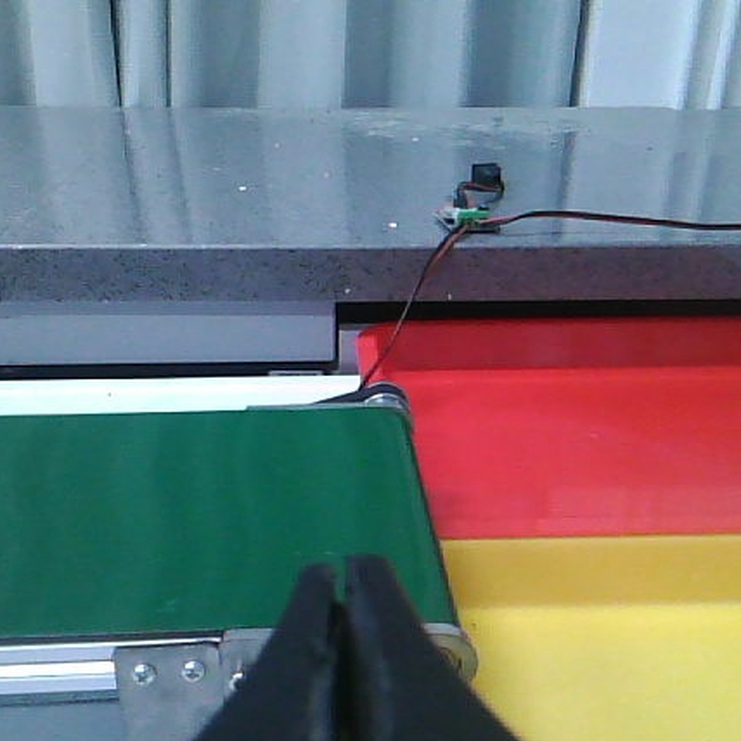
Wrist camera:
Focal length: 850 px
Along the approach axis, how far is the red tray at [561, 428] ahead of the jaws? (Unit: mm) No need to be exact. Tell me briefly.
Around 395 millimeters forward.
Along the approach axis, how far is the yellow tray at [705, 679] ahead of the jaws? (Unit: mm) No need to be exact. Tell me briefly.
Around 184 millimeters forward.
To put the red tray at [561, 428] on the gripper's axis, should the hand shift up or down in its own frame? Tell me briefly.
Move the gripper down.
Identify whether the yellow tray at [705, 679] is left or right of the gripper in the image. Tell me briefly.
Confirmed: right.
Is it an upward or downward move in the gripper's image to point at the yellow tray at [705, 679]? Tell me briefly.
Down from the camera's view.
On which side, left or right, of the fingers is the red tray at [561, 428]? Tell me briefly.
Right for the red tray at [561, 428].
